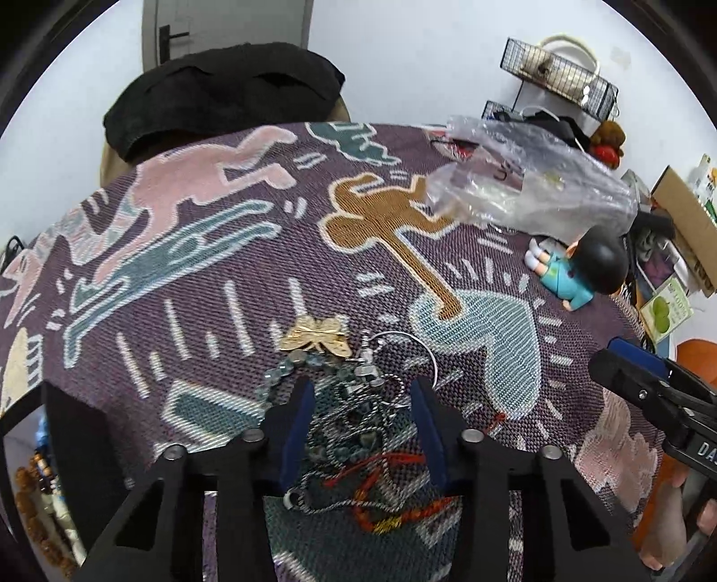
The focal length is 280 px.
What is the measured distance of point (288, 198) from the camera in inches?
9.59

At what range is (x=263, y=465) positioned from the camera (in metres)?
0.067

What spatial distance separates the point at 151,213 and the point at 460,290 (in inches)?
12.16

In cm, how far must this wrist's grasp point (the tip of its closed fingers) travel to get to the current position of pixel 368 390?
2.3

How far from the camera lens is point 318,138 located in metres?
0.300

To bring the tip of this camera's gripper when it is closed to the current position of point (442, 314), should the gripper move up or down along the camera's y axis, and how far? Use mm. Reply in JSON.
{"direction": "up", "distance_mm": 33}

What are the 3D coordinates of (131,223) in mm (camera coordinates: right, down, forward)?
(-242, -93, 204)

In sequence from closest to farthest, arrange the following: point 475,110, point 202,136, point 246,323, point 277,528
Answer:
point 277,528
point 246,323
point 202,136
point 475,110

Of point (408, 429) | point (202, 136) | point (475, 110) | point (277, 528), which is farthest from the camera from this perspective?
point (475, 110)

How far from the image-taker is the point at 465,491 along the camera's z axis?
6.2 cm

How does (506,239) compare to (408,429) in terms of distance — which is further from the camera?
(506,239)

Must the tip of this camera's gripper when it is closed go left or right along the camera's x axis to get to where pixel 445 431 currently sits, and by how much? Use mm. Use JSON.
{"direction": "right", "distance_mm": 27}

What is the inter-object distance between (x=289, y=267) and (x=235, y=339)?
2.62 inches

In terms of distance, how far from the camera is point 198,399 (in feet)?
0.434

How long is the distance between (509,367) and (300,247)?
0.178 meters

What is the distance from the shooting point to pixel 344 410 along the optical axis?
143 mm

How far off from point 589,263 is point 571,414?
125 mm

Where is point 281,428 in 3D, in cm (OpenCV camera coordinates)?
(-2.6, 3.9, 8.3)

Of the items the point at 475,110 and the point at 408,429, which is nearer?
the point at 408,429

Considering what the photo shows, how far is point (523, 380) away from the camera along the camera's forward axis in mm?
166

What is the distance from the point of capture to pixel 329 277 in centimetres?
19.4

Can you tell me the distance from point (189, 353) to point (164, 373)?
22mm

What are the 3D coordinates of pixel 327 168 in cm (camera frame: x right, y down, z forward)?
(-3.8, -16.1, 28.0)

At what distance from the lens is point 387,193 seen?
265 mm

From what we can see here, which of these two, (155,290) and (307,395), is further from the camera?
(155,290)

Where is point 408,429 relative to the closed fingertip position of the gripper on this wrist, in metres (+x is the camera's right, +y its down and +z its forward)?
(0.027, 0.030, 0.011)

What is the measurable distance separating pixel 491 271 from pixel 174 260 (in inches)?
10.56
